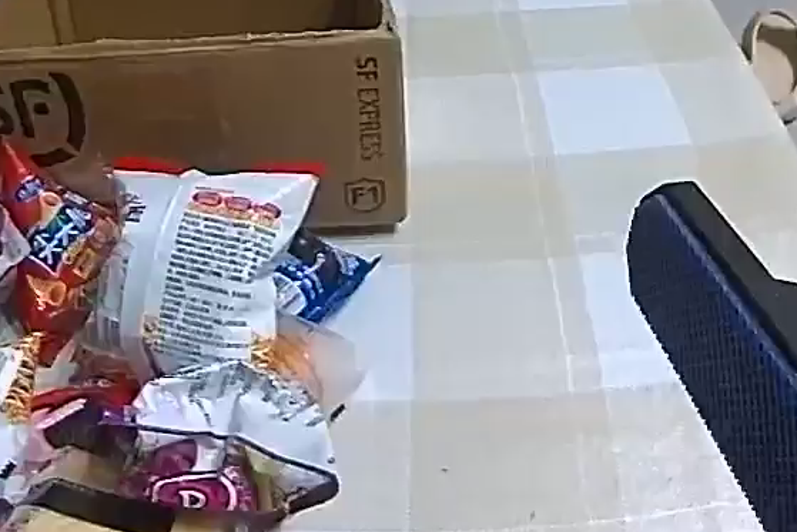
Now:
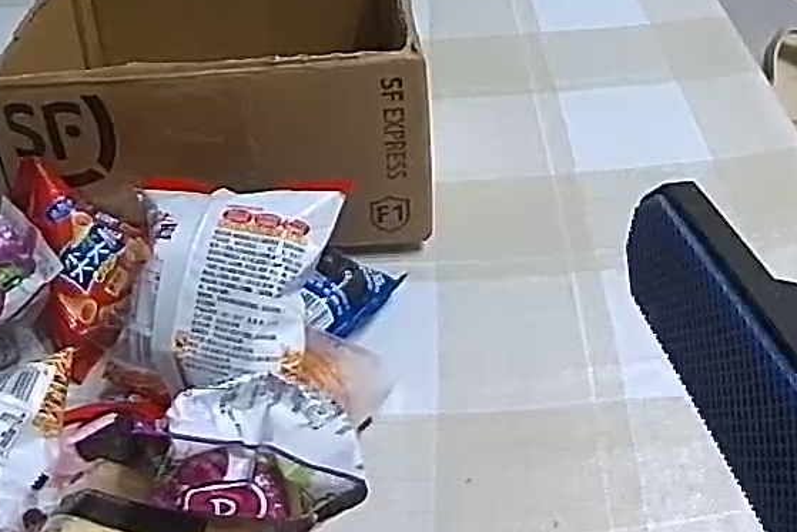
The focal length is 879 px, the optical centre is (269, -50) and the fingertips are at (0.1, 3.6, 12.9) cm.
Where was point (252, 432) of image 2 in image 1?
[221, 423]
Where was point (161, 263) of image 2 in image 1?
[130, 246]
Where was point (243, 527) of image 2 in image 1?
[212, 519]
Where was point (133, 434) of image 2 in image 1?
[101, 423]
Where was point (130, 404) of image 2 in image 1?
[99, 389]
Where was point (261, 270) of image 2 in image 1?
[231, 255]
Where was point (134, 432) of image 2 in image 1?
[102, 421]
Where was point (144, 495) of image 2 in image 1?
[113, 485]
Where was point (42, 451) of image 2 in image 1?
[9, 439]
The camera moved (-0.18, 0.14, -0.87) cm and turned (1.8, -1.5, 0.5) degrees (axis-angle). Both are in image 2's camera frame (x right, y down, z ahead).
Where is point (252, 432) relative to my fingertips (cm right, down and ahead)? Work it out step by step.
Match in image 1: (221, 423)
Lens distortion: too large to triangulate
Depth by eye ~ 24.2 cm
Right of the camera ~ -0.5 cm
Down from the camera ~ 14.9 cm
From the fingertips = (right, down, depth) - fingertips = (-0.5, 14.9, 24.2) - (0.1, 3.6, 12.9) = (-0.6, 11.3, 11.3) cm
Would closing now pinch that exact spot? no
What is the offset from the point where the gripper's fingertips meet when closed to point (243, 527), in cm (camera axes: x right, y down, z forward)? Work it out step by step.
Match in image 1: (212, 519)
Lens distortion: too large to triangulate
Depth by eye ~ 23.9 cm
Right of the camera ~ -0.8 cm
Down from the camera ~ 18.6 cm
From the fingertips = (right, down, depth) - fingertips = (-0.8, 18.6, 23.9) - (0.1, 3.6, 12.9) = (-0.9, 15.0, 11.0) cm
Would closing now pinch that exact spot? no
